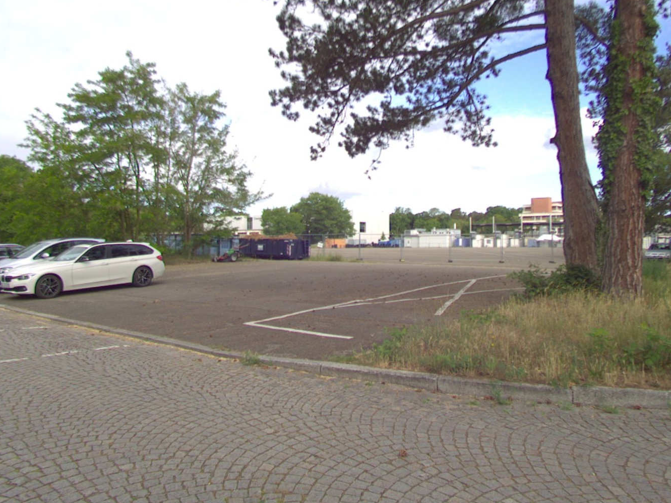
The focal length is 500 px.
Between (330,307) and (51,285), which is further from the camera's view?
(51,285)

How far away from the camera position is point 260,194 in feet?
94.1

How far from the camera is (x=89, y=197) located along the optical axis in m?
26.0

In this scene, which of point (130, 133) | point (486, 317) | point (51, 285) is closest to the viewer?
point (486, 317)

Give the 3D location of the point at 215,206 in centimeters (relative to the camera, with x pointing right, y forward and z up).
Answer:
(-633, 2629, 228)

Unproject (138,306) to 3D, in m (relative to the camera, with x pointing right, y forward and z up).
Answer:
(-4.73, 12.08, -1.27)

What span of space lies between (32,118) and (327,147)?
59.3 feet

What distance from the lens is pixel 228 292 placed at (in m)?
14.4

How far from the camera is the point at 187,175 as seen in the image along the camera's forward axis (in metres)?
28.5

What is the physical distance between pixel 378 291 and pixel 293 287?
9.31 ft

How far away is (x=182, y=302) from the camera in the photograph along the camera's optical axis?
12.4 m

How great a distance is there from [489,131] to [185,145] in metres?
16.4

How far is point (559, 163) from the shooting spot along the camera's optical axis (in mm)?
11090

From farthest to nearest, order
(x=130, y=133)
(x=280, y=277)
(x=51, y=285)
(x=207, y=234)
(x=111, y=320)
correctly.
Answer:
(x=207, y=234) > (x=130, y=133) > (x=280, y=277) > (x=51, y=285) > (x=111, y=320)

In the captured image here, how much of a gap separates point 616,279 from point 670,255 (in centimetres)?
397

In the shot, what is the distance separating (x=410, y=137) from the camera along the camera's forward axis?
14.7m

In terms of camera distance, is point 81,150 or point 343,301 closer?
point 343,301

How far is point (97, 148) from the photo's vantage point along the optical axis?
25283 mm

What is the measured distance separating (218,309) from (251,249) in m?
28.9

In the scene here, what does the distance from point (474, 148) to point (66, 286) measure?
13451mm

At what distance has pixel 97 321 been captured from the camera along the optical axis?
33.0 ft

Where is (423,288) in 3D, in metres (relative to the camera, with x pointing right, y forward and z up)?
(2.45, 14.21, -0.99)

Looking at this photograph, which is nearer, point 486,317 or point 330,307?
point 486,317
